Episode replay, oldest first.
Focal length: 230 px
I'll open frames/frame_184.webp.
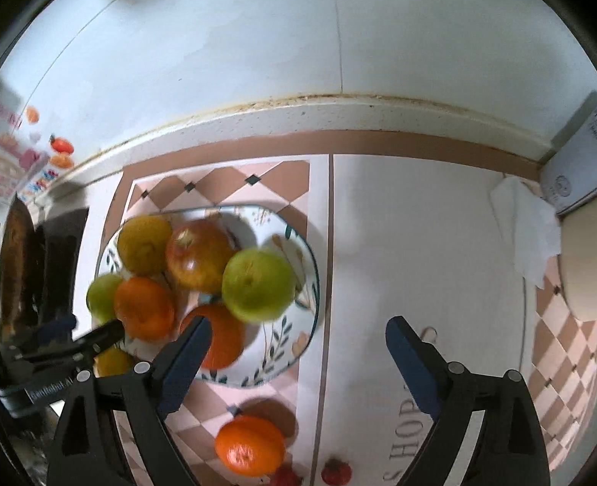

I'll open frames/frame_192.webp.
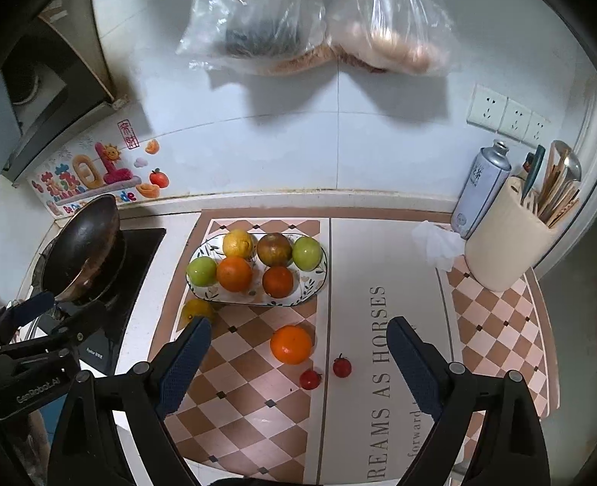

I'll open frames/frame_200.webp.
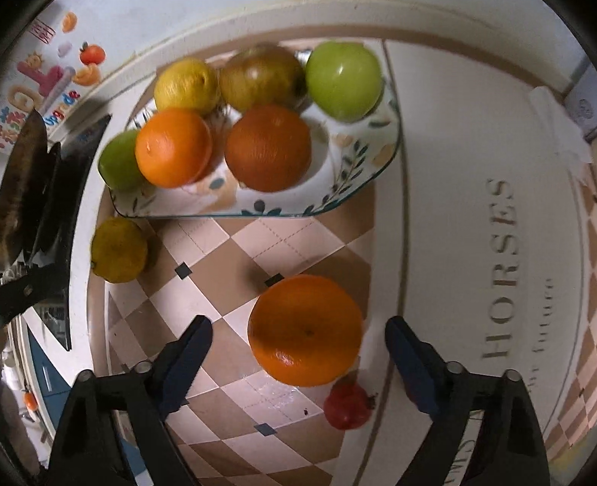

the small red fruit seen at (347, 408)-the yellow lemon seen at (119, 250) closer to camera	The small red fruit
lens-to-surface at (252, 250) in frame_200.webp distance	16.4 cm
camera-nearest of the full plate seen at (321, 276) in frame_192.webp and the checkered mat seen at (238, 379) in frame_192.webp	The checkered mat
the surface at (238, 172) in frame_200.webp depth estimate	12.1 cm
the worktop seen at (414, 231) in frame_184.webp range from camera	20.0 cm
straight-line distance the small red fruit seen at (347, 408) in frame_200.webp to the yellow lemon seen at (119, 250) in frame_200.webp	19.5 cm
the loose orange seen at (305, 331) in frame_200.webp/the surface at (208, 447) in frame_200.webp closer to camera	The loose orange seen at (305, 331) in frame_200.webp
